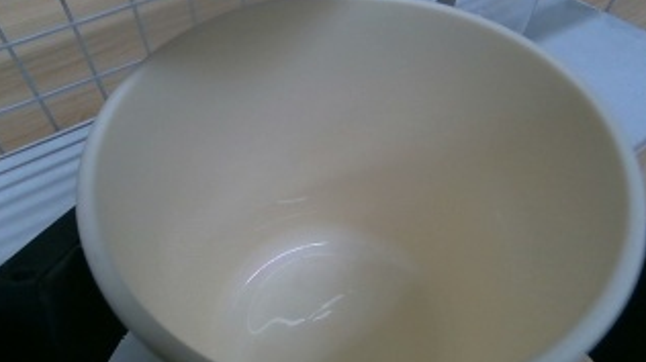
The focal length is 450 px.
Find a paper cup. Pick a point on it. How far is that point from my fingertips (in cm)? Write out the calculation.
Where the fingertips would meet: at (330, 211), depth ≈ 11.4 cm
Paper cup: at (360, 213), depth ≈ 13.4 cm
Ahead = object depth − fingertip depth = 13.4 − 11.4 = 2.0 cm
Right of the fingertips ≈ 1.1 cm
Down from the fingertips ≈ 0.2 cm
Distance = √(ahead² + right² + down²) = √(2.0² + 1.1² + 0.2²) = 2.3 cm
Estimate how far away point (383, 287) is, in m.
0.13
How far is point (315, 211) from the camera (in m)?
0.14
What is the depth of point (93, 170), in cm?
6.9
